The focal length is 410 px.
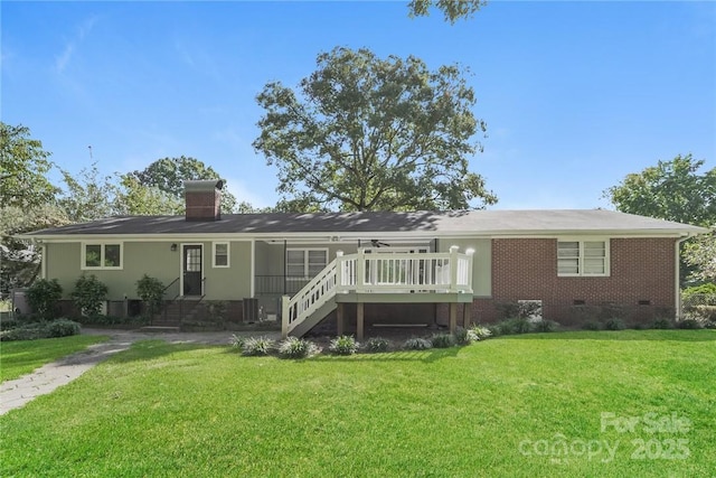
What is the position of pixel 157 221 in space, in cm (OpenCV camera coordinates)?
(-835, -74, 1720)

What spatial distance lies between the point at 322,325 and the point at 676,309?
10.7m

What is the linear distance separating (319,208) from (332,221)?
1189 centimetres

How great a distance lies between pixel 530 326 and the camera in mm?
10883

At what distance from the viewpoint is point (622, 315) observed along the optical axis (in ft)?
40.6

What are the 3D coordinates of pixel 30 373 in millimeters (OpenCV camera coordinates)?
(-5974, 2451, 7551)

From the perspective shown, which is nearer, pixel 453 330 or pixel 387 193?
pixel 453 330

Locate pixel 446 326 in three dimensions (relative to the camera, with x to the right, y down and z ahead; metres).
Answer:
(2.67, 2.62, 12.43)

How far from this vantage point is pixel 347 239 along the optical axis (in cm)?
1470

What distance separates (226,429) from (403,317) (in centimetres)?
856

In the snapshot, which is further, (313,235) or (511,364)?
(313,235)

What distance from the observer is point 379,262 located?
1041 centimetres

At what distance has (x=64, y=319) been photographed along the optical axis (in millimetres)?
13242

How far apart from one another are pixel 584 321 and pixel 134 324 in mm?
14175

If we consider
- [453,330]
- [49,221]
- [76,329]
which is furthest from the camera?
[49,221]

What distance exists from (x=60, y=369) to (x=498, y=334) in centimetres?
945

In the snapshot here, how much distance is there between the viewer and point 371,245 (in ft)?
48.8

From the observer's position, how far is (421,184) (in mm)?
25141

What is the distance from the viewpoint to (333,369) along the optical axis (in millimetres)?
7098

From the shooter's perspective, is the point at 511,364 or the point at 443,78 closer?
the point at 511,364

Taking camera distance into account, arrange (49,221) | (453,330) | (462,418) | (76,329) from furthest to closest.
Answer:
(49,221) → (76,329) → (453,330) → (462,418)

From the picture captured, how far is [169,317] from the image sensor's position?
559 inches

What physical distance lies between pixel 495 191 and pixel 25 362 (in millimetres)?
24560
